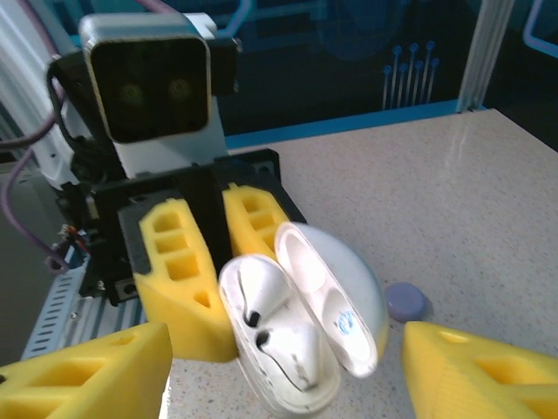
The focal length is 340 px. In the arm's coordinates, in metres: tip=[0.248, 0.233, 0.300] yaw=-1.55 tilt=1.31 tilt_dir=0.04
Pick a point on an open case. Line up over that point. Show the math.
Open case: at (292, 371)
Going straight down, the gripper lands at: (285, 339)
Offset right in the image ≈ 0.002 m
Offset up in the image ≈ -0.009 m
Image right, in the arm's axes = (cos(yaw), sin(yaw)) = (cos(-1.55), sin(-1.55)) = (0.021, -1.000)
Image up, in the arm's axes = (-sin(yaw), cos(yaw)) = (1.000, 0.021)
Move = offset right * image right + offset up * image up = 0.002 * (0.021, -1.000) + (-0.009) * (1.000, 0.021) = (-0.009, -0.002) m
Target = tip + move = (0.248, 0.233) + (-0.009, -0.002) = (0.239, 0.231) m
Length of the move = sqrt((-0.009)^2 + (-0.002)^2) = 0.009 m
Lined up already (within 0.02 m)? 0.009 < 0.02, so yes
